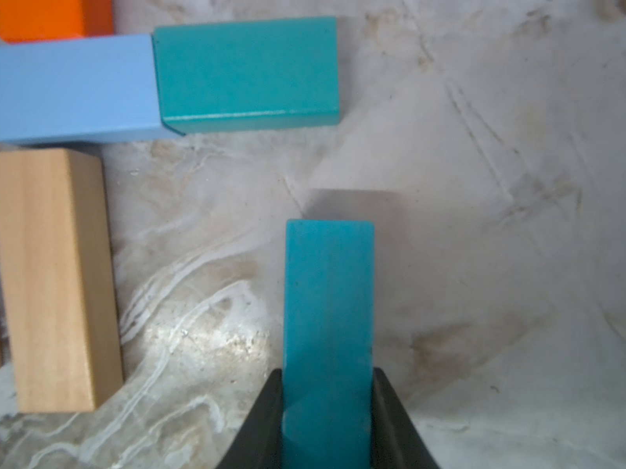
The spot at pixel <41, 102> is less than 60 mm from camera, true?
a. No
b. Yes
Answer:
a
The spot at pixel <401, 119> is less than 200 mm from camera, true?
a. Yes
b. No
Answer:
a
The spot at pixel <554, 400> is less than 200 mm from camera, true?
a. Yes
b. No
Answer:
a
